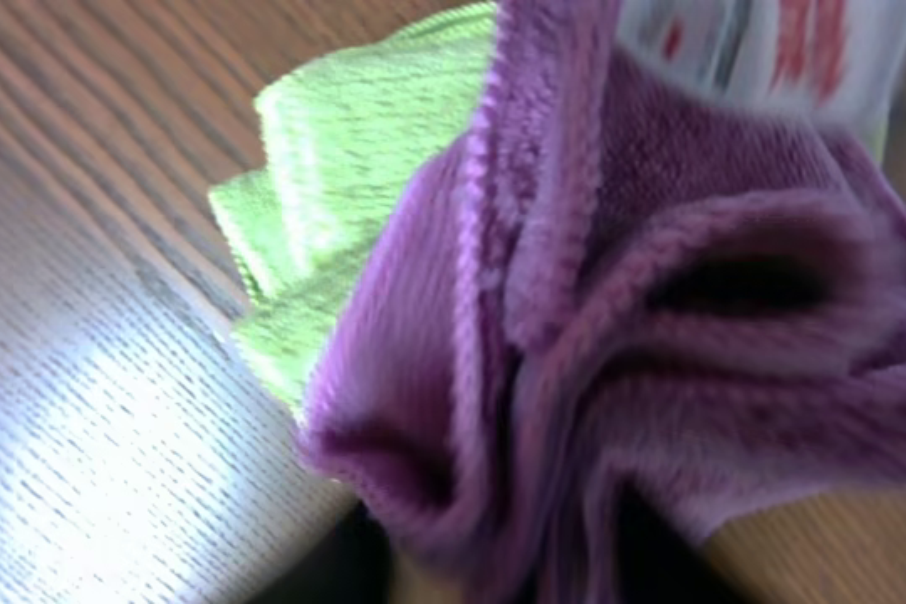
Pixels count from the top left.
Figure out the three-component gripper-frame offset to the cloth located at (364, 111). Use centimeters.
Left: 3.2 centimeters / up: 5.6 centimeters / forward: 6.8 centimeters
